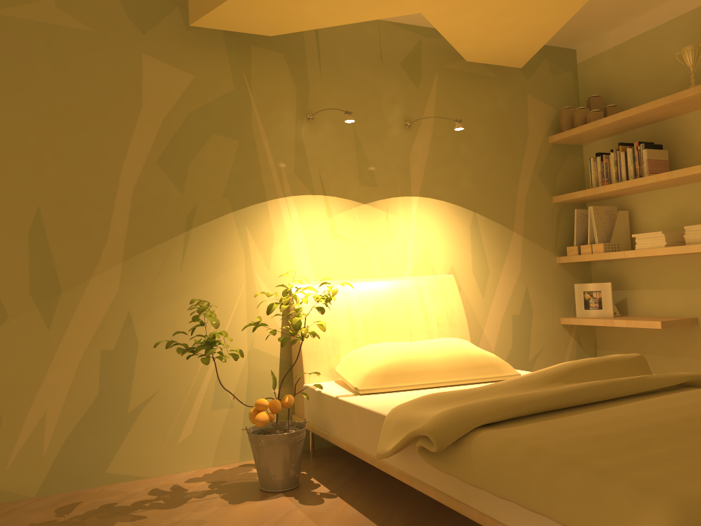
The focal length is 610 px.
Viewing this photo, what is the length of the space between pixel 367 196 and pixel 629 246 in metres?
1.69

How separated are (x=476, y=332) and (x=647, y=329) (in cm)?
106

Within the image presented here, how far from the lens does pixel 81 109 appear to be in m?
2.85

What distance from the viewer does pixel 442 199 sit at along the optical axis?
12.0ft

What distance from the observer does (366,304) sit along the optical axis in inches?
129

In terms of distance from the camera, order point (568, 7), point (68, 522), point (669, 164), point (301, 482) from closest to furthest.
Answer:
point (68, 522)
point (301, 482)
point (568, 7)
point (669, 164)

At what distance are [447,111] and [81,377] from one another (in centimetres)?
251

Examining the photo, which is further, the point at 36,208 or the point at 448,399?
the point at 36,208

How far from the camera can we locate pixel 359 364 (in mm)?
2821

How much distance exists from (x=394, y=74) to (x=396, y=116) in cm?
25

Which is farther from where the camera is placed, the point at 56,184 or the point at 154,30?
the point at 154,30

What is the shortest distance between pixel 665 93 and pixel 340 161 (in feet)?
6.45

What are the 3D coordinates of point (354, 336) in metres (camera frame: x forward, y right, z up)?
(3.17, 0.02, -0.38)

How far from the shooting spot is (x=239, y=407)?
308 cm

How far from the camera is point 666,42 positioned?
3.56 m

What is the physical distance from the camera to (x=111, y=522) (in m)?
2.33

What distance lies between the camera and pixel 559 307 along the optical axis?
3.99 m

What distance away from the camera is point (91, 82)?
9.43 ft

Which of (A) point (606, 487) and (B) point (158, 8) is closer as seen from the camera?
(A) point (606, 487)

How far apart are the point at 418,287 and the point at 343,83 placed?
123cm

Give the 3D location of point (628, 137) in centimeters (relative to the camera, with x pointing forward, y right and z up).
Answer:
(382, 175, 79)

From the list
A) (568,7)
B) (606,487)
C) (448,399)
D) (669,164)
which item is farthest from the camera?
(669,164)

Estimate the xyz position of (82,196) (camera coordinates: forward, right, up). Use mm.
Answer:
(2828, -1249, 308)
